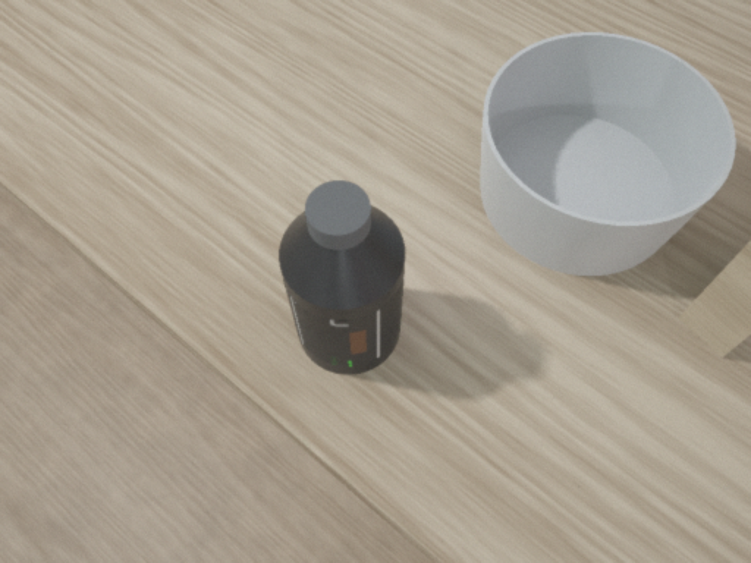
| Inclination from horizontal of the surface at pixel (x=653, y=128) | 83° |
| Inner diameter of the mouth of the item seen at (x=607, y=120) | 143 millimeters |
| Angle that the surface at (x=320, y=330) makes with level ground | 90° |
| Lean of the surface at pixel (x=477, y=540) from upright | 90° |
